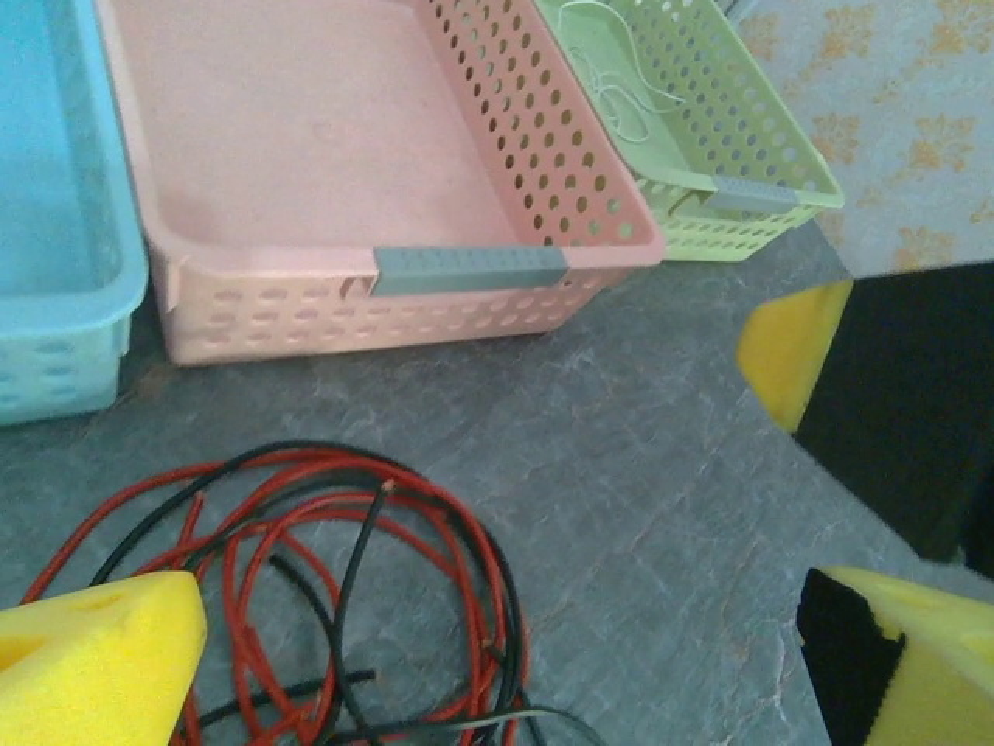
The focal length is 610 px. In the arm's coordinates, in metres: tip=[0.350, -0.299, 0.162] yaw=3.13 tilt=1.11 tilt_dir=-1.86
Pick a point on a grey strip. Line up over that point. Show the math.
Grey strip: pixel (454, 268)
Where the gripper would land: (294, 693)
Offset right in the image ≈ 0.015 m
Offset up in the image ≈ 0.124 m
Image right, in the arm's axes = (cos(yaw), sin(yaw)) = (cos(3.13), sin(3.13)) = (-1.000, 0.012)
Image up, in the arm's axes = (-sin(yaw), cos(yaw)) = (-0.012, -1.000)
Move = offset right × image right + offset up × image up = 0.015 × (-1.000, 0.012) + 0.124 × (-0.012, -1.000) = (-0.016, -0.124) m
Target = tip + move = (0.350, -0.299) + (-0.016, -0.124) = (0.334, -0.423) m
Distance to move = √((-0.016)² + (-0.124)²) = 0.125 m
Lined up before moving (within 0.02 m)? 0.125 ≥ 0.02, so no
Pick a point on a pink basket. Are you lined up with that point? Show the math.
Pink basket: pixel (367, 174)
Where the gripper would land: (294, 693)
Offset right in the image ≈ -0.007 m (as if seen from straight overhead; perspective puts the point's pixel right of the landing spot)
Offset up in the image ≈ 0.247 m
Image right, in the arm's axes = (cos(yaw), sin(yaw)) = (cos(3.13), sin(3.13)) = (-1.000, 0.012)
Image up, in the arm's axes = (-sin(yaw), cos(yaw)) = (-0.012, -1.000)
Move = offset right × image right + offset up × image up = -0.007 × (-1.000, 0.012) + 0.247 × (-0.012, -1.000) = (0.004, -0.247) m
Target = tip + move = (0.350, -0.299) + (0.004, -0.247) = (0.354, -0.546) m
Distance to move = √(0.004² + (-0.247)²) = 0.247 m
Lined up (within 0.02 m)? 0.247 ≥ 0.02, so no
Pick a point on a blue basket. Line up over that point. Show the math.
Blue basket: pixel (73, 271)
Where the gripper would land: (294, 693)
Offset right in the image ≈ -0.110 m
Offset up in the image ≈ 0.139 m
Image right, in the arm's axes = (cos(yaw), sin(yaw)) = (cos(3.13), sin(3.13)) = (-1.000, 0.012)
Image up, in the arm's axes = (-sin(yaw), cos(yaw)) = (-0.012, -1.000)
Move = offset right × image right + offset up × image up = -0.110 × (-1.000, 0.012) + 0.139 × (-0.012, -1.000) = (0.108, -0.140) m
Target = tip + move = (0.350, -0.299) + (0.108, -0.140) = (0.458, -0.439) m
Distance to move = √(0.108² + (-0.140)²) = 0.177 m
Lined up before moving (within 0.02 m)? 0.177 ≥ 0.02, so no
